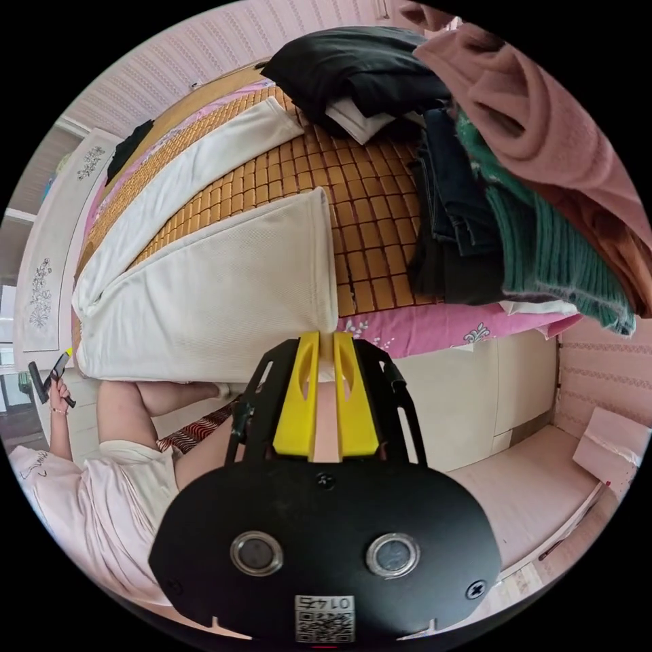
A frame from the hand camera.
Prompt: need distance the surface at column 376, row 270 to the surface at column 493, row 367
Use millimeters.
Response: 741 millimeters

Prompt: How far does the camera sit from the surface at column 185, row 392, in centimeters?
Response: 53.9 centimeters

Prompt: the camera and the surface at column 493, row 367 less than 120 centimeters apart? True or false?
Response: True

